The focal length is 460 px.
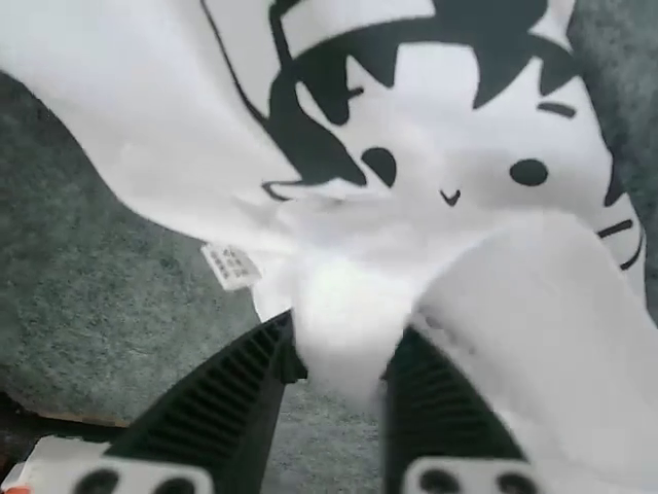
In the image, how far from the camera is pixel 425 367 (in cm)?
10.8

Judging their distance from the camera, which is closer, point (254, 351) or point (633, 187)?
point (254, 351)

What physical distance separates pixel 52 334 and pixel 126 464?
15.7cm

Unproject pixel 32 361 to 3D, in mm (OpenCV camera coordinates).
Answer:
(-140, 52, 212)

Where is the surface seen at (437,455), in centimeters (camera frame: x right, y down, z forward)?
(1.7, 3.6, 8.1)

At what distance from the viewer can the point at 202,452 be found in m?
0.082

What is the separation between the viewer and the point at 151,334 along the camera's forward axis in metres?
0.193

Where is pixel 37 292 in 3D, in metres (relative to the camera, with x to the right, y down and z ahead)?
(-0.121, 0.018, 0.187)

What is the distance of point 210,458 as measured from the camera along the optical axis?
81 mm

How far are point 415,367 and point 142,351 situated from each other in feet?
0.454

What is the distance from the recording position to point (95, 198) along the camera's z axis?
159 mm

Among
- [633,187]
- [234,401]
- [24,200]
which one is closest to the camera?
[234,401]

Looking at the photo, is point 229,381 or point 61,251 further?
point 61,251

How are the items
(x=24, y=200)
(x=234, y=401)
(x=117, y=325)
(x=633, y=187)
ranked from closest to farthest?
(x=234, y=401) < (x=633, y=187) < (x=24, y=200) < (x=117, y=325)

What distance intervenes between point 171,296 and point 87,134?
2.62 inches

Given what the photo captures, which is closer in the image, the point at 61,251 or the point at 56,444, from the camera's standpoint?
the point at 61,251

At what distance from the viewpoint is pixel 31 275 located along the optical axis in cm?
18.1

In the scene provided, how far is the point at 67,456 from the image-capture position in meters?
0.233

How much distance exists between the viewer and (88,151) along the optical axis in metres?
0.149

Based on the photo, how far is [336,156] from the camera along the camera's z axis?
0.436 feet

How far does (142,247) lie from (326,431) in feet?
0.389

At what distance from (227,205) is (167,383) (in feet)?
0.352

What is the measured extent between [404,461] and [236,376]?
41 millimetres
